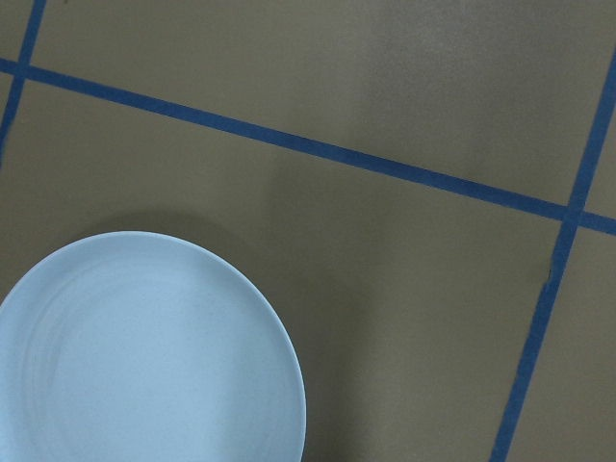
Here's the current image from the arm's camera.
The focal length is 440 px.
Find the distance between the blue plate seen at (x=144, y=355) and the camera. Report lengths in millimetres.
About 307 millimetres.

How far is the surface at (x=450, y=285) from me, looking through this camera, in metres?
About 0.289 metres from the camera.

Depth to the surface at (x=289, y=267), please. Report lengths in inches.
It's 11.9 inches away.

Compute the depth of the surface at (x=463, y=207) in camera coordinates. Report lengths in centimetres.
That's 28.8 centimetres.

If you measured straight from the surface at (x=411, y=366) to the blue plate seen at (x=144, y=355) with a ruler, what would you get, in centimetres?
I get 18.1 centimetres.

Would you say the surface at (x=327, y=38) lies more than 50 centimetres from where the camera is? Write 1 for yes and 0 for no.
0

